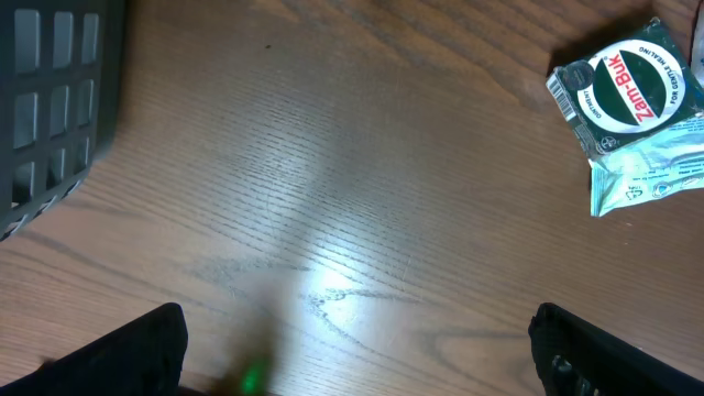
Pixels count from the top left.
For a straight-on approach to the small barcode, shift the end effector 13.2cm to the right and 3.3cm up.
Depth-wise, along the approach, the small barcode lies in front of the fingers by 16.6cm.
